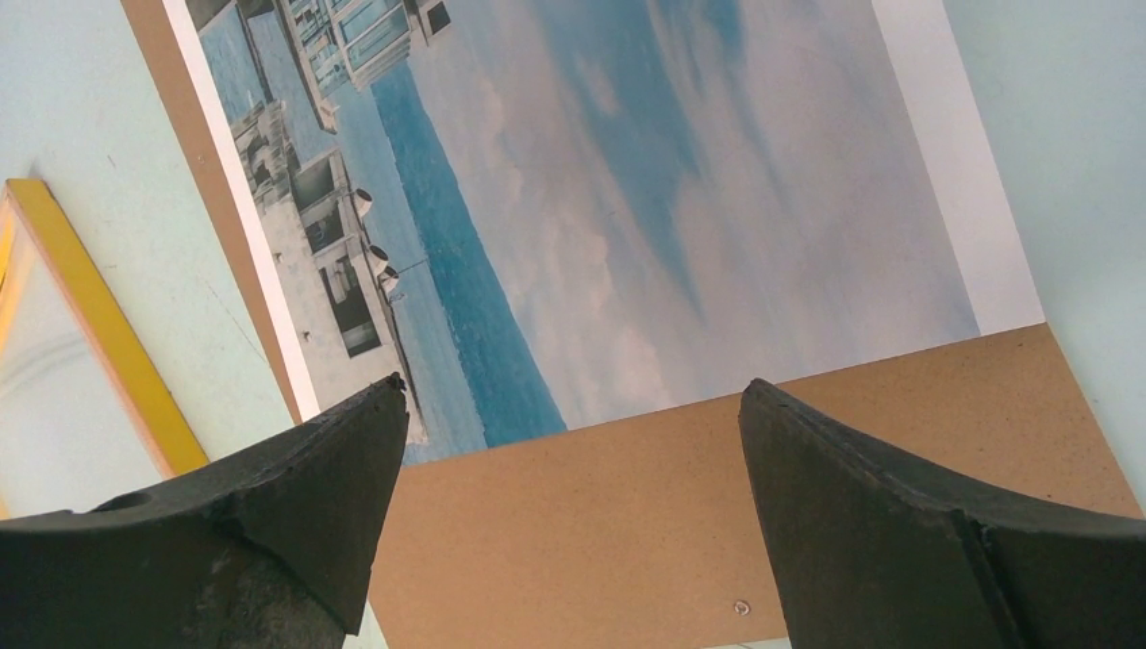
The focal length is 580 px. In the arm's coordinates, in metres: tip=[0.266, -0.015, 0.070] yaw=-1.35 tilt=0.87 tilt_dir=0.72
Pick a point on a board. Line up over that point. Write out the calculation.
Board: at (608, 541)
Spot straight below the gripper: (654, 351)
Offset right in the picture ≈ -0.017 m
Offset up in the picture ≈ -0.075 m
Picture right, in the arm's axes = (cos(yaw), sin(yaw)) = (cos(-1.35), sin(-1.35)) = (0.219, -0.976)
Picture up, in the arm's axes = (-sin(yaw), cos(yaw)) = (0.976, 0.219)
Move = offset right * picture right + offset up * picture up = -0.017 * (0.219, -0.976) + (-0.075) * (0.976, 0.219) = (-0.077, 0.000) m
Target = tip + move = (0.266, -0.015) + (-0.077, 0.000) = (0.189, -0.015) m
Length of the move = sqrt((-0.077)^2 + 0.000^2) = 0.077 m
Lined up already (within 0.02 m)? 0.077 >= 0.02, so no
